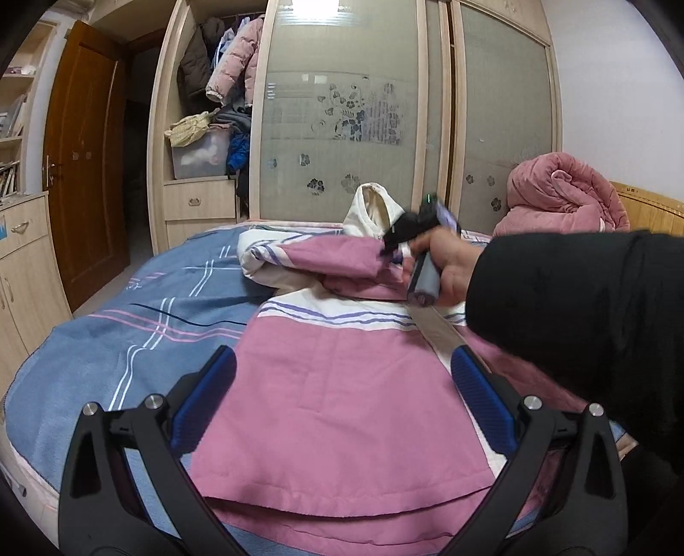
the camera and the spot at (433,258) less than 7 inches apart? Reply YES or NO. NO
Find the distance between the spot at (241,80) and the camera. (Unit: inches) 41.3 inches
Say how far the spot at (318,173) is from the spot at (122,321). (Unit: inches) 40.5 inches
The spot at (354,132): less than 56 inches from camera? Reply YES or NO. YES
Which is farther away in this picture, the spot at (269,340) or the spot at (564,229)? The spot at (564,229)
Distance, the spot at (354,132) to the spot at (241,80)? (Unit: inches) 27.7 inches
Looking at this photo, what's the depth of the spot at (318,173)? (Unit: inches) 45.3 inches
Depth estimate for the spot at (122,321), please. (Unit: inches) 12.0 inches
